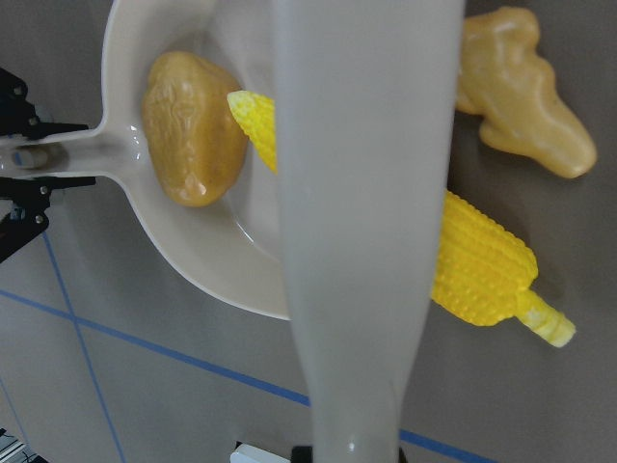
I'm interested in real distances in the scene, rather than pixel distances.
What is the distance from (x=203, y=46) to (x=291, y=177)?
215 millimetres

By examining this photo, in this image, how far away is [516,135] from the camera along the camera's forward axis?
0.604 ft

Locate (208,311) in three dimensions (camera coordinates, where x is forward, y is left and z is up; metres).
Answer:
(0.402, 0.091, -0.073)

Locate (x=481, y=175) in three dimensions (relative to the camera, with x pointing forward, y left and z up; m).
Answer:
(0.224, -0.086, 0.028)

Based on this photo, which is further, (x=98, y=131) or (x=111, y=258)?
(x=111, y=258)

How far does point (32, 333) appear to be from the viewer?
2.209 feet

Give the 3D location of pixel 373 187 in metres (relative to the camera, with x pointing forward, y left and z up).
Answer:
(0.102, -0.015, 0.010)

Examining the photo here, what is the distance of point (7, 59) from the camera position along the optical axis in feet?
1.42

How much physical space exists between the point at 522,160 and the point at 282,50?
0.15 m

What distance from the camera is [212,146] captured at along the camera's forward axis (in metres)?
0.27

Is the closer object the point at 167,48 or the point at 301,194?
the point at 301,194

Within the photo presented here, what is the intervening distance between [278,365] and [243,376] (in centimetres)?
5.2

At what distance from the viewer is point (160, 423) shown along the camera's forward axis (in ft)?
1.76

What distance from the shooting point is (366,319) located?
10.9 cm

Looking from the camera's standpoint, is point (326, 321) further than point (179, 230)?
No

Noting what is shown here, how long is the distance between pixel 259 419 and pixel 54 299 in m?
0.34

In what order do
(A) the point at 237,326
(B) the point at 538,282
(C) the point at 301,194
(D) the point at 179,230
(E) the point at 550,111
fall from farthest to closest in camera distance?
(A) the point at 237,326 > (D) the point at 179,230 > (B) the point at 538,282 > (E) the point at 550,111 > (C) the point at 301,194

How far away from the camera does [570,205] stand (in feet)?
0.68

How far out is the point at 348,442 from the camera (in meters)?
0.12

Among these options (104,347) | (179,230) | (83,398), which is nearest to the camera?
(179,230)

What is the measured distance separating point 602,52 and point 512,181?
6.5cm

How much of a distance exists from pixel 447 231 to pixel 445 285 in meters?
0.03

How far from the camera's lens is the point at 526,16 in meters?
0.17
